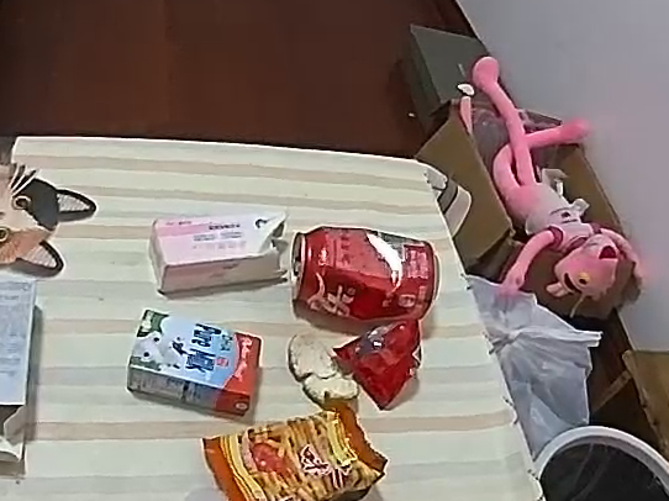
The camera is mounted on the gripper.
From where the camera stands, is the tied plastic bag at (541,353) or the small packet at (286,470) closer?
the small packet
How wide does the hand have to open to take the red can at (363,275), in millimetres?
72 mm
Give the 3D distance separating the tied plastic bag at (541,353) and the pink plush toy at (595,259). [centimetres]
16 cm
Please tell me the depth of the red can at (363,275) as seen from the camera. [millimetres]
572 mm
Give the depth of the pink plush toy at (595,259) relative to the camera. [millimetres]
1067 mm
